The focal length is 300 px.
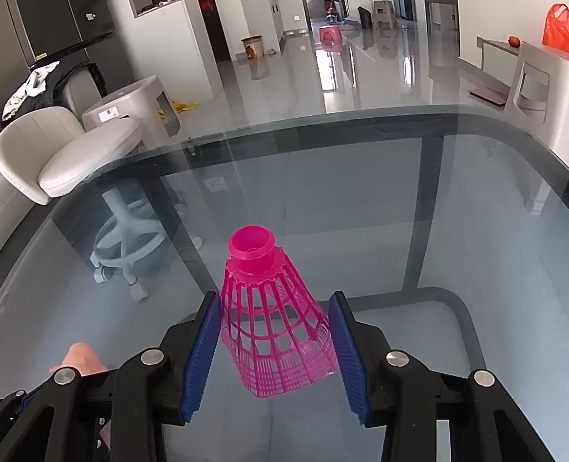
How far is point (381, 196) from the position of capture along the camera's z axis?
0.267 meters

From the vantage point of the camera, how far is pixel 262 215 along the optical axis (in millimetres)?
279

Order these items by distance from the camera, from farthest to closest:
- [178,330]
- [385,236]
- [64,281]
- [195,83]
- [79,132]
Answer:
[195,83], [79,132], [64,281], [385,236], [178,330]

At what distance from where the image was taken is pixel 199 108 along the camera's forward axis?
211.4cm

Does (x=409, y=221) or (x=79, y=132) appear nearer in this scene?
(x=409, y=221)

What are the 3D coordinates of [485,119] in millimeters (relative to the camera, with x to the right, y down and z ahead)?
(280, -154, 326)

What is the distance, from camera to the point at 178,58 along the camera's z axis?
1.785 meters

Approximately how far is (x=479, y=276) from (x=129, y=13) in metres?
2.385

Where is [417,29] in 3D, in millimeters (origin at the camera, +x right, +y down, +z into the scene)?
(2230, -3309, 3761)

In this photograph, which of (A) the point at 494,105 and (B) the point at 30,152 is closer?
(B) the point at 30,152

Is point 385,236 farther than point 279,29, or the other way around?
point 279,29

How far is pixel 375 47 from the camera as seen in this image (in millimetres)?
2976

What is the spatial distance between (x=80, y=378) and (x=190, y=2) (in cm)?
234.5

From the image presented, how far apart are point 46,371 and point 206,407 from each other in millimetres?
161

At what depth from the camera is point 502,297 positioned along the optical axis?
164 millimetres

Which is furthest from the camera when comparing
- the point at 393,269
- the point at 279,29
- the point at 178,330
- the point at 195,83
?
the point at 279,29

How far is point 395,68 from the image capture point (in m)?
2.265

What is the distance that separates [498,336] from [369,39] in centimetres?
433.5

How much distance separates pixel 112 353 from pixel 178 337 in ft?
0.506

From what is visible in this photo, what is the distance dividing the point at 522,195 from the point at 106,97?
1272mm

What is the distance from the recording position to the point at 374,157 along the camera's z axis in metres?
0.318

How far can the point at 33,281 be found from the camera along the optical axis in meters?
0.261

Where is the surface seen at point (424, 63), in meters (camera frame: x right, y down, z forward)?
(1.360, -1.607, 2.327)
